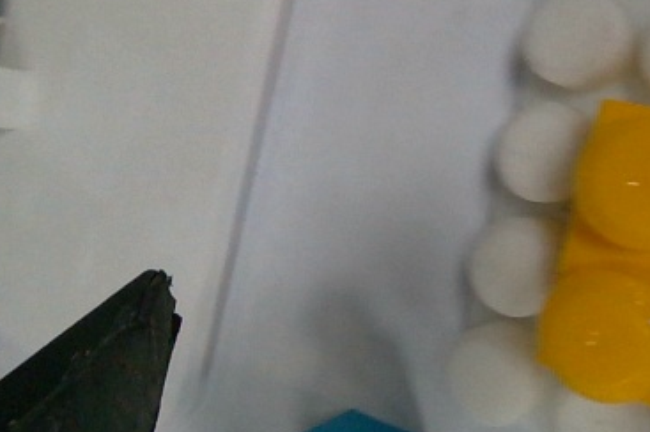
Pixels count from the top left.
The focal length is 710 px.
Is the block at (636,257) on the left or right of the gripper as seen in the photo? Right.
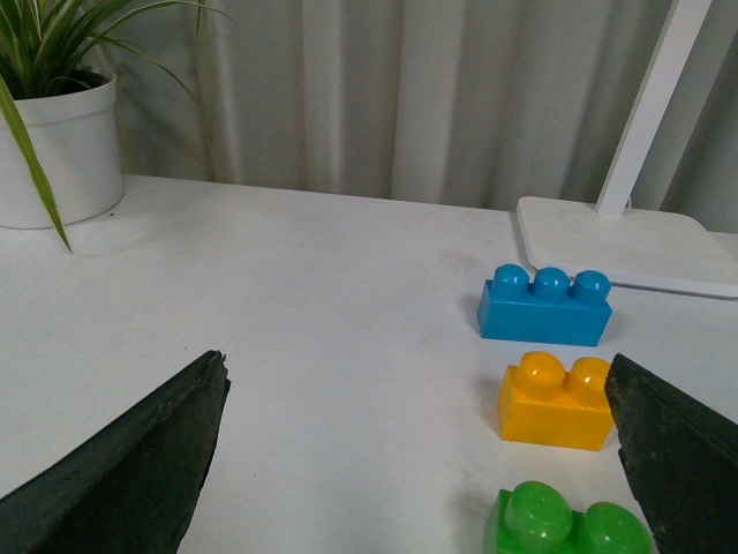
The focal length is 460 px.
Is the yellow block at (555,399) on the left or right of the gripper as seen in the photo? Right.
